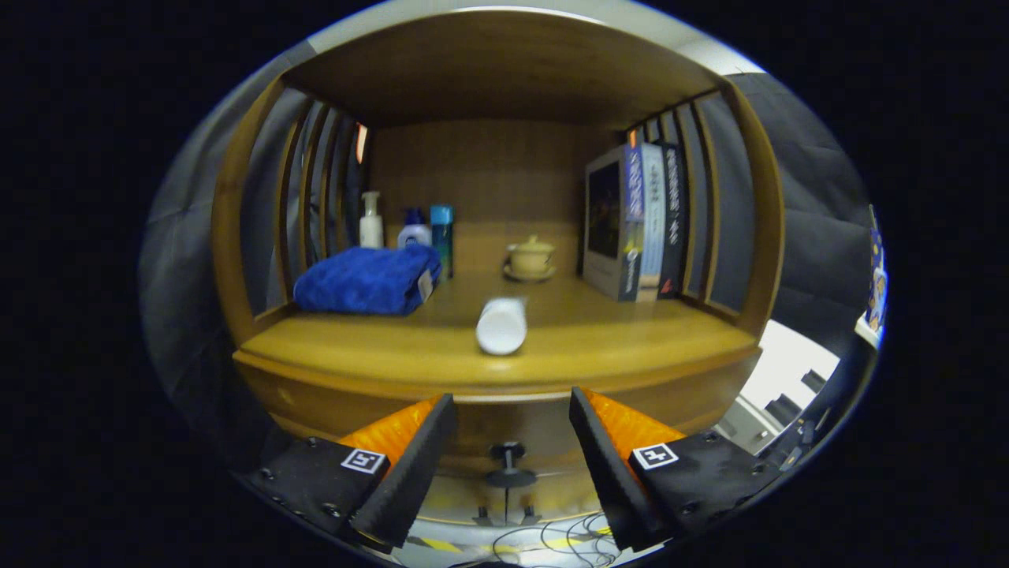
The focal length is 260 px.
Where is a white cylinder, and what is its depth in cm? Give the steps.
Position in the image: (500, 324)
Edge pixels: (476, 326), (526, 326)
Span in the image = 526 - 476 = 50 px
True span ≈ 3.8 cm
Depth = focal length · true span / span in the image = 260 · 3.8 / 50 = 19.8 cm
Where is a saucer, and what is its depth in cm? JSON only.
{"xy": [530, 278], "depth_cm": 42.9}
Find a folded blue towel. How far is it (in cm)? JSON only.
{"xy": [366, 280], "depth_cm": 25.8}
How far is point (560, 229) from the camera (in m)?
0.51
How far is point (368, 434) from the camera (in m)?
0.09
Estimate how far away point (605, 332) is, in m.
0.24
